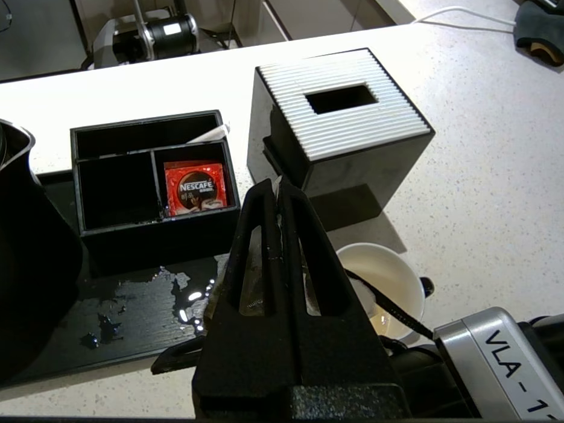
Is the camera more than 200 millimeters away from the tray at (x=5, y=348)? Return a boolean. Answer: true
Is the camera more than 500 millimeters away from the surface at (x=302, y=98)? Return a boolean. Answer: false
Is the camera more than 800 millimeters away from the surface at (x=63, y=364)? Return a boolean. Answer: false
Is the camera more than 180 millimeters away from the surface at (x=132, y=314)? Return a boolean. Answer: true
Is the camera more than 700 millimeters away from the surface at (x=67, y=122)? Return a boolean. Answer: false
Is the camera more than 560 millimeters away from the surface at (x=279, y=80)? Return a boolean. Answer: false
